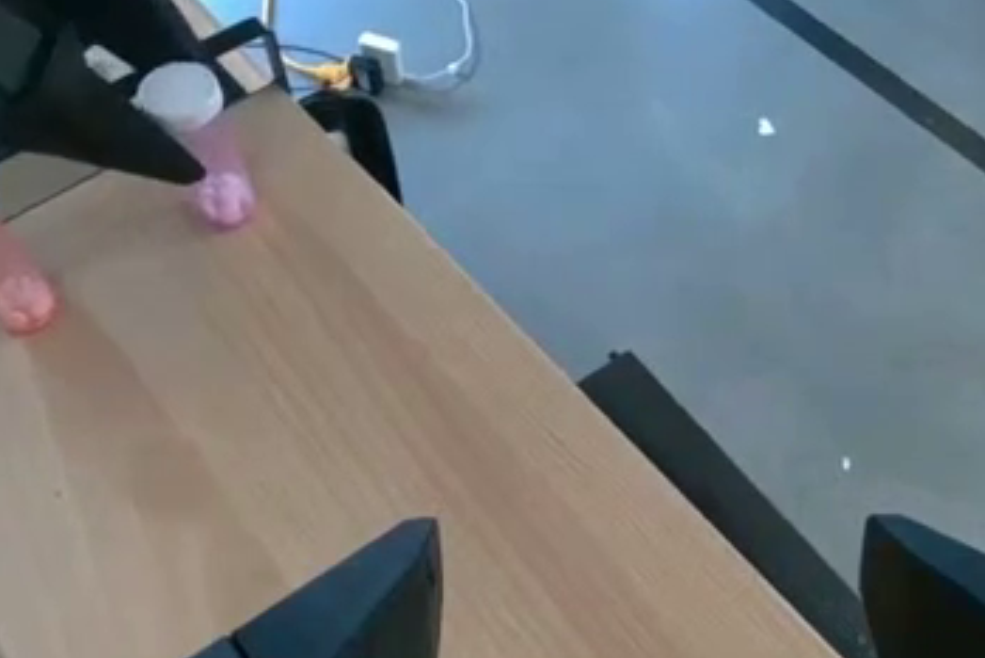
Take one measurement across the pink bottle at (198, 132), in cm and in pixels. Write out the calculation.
Physical size ≈ 6.3 cm
Opposite edges: (162, 65), (246, 218)
Size in the image = √((246 - 162)² + (218 - 65)²) = 175 px
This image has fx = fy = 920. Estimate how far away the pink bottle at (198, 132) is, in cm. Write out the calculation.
Distance from the camera = focal length · physical size / size in the image = 920 · 6.3 / 175 = 33.1 cm
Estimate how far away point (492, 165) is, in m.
1.722
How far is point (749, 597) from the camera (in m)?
0.296
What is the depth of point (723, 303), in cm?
159.2
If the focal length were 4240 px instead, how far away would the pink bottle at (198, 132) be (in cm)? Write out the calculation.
Distance from the camera = focal length · physical size / size in the image = 4240 · 6.3 / 175 = 152.6 cm
